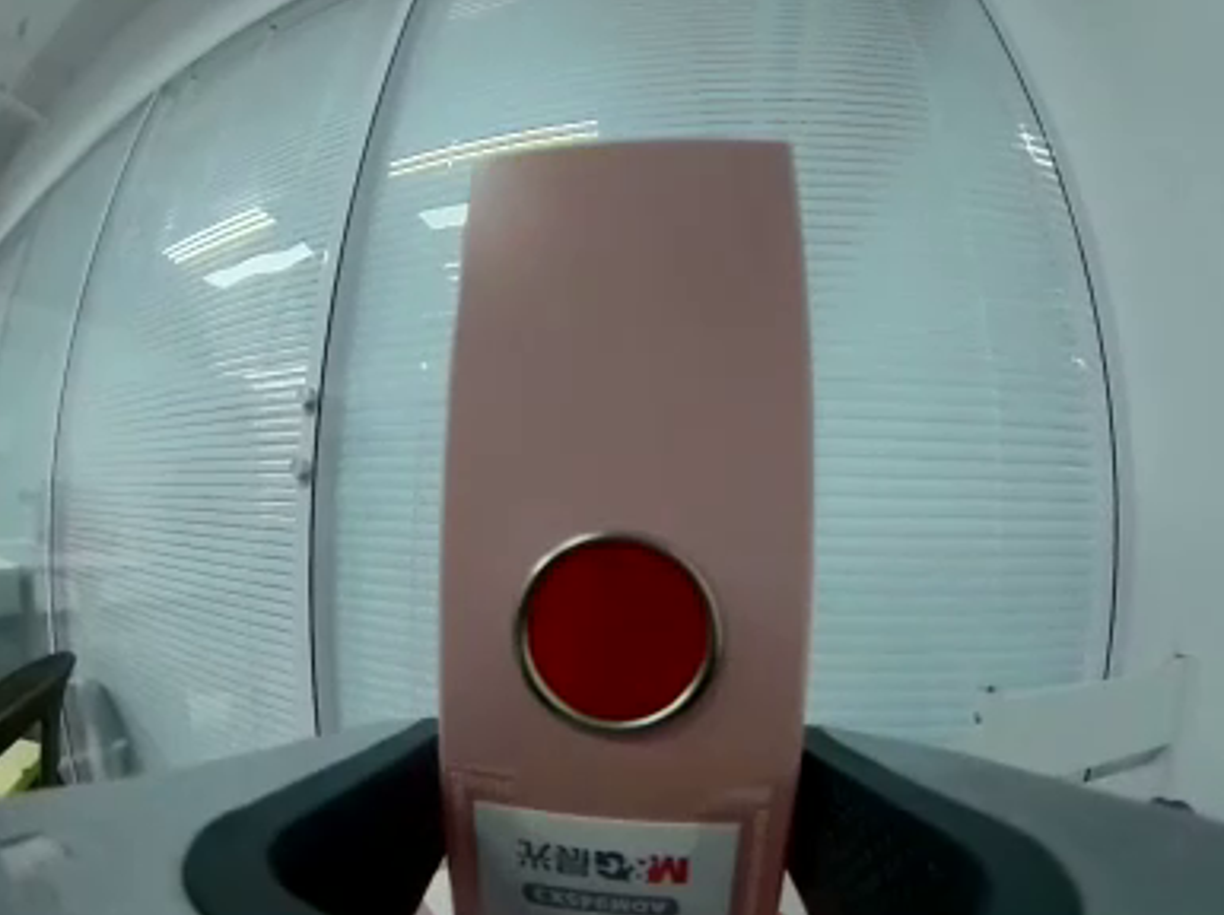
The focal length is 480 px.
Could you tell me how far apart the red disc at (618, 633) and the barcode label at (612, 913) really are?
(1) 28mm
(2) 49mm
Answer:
(2)
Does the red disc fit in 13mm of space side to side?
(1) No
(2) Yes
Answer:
(1)
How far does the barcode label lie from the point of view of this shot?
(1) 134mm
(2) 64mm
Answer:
(2)
